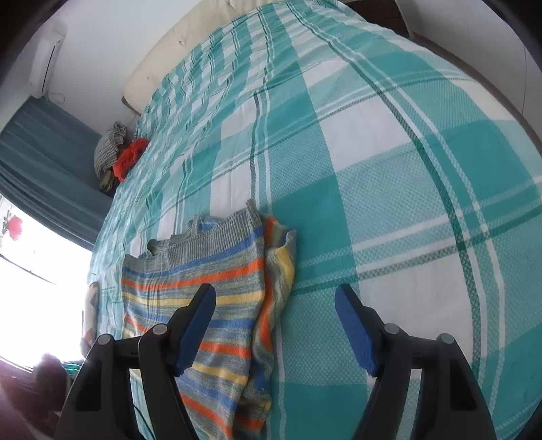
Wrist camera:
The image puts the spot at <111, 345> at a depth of 5.7 cm.
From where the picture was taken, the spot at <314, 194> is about 17.4 cm away.
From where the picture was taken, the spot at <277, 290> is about 16.1 cm away.
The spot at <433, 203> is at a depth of 11.0 cm.
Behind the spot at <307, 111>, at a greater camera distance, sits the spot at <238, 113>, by 11.2 cm.
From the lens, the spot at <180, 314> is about 8.1 cm away.
